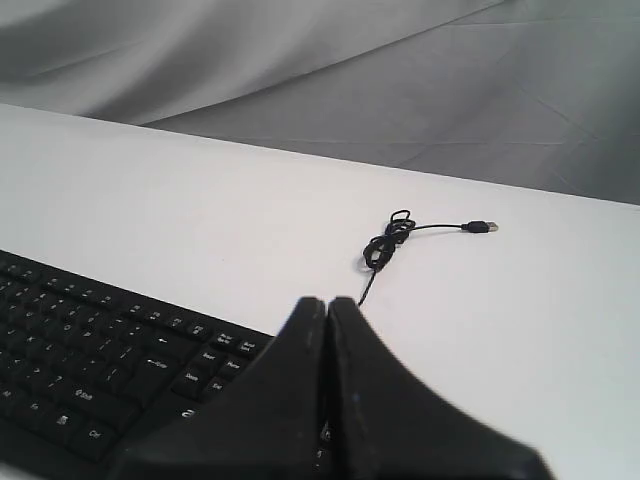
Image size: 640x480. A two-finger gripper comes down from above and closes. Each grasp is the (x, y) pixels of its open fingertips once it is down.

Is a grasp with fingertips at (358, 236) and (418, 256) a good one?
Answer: Yes

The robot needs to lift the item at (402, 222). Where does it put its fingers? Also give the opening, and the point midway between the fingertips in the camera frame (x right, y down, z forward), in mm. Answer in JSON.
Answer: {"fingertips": [[368, 239], [409, 252]], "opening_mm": 45, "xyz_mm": [70, 25, 494]}

